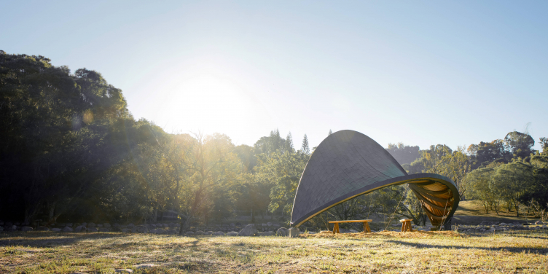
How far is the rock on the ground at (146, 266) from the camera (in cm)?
467.2
